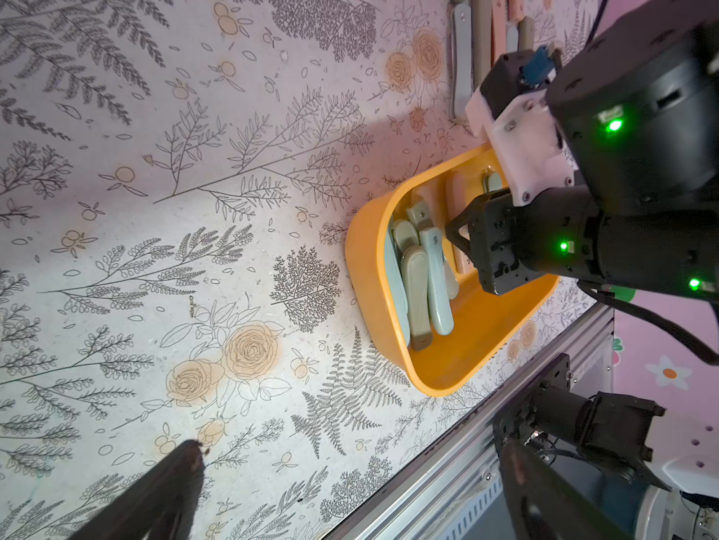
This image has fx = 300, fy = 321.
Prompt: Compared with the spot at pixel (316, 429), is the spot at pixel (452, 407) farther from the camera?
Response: Yes

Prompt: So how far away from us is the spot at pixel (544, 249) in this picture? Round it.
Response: Around 0.20 metres

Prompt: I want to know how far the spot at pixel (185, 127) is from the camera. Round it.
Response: Around 0.19 metres

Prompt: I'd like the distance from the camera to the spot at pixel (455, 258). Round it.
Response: Around 0.33 metres

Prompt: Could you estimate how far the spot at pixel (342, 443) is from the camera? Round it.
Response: Around 0.27 metres

